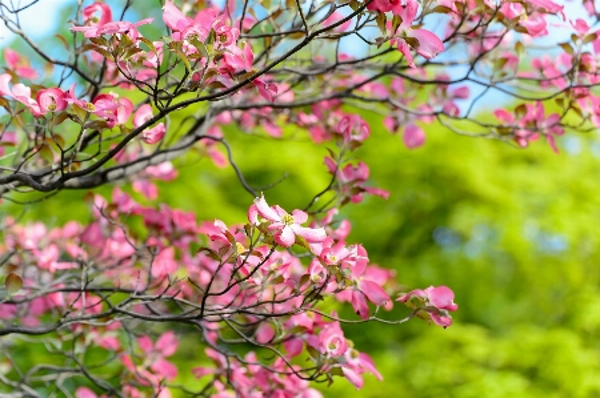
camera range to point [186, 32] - 1.1 m
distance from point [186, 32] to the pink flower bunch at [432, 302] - 0.4 m
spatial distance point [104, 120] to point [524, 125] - 0.7 m
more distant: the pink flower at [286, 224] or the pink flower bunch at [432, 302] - the pink flower bunch
